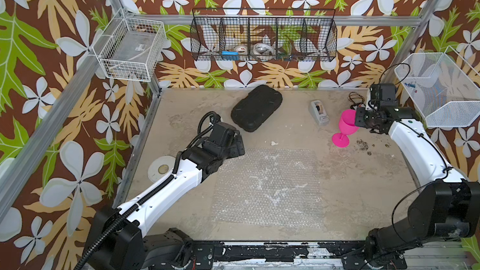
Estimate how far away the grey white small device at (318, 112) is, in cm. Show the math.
Opposite edges: (312, 100), (325, 124)
Actual size ≈ 12.8 cm
Size in the image = sqrt((325 - 312)^2 + (124 - 100)^2) = 27 px
Focal length ≈ 240 px
Distance = focal length * actual size / size in the image = 240 * 12.8 / 27 = 113.8 cm
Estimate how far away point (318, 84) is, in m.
1.26
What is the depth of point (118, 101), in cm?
94.1
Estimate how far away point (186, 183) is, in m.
0.53
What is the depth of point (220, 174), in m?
0.93
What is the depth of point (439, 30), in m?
0.88
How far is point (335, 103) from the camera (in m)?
1.19
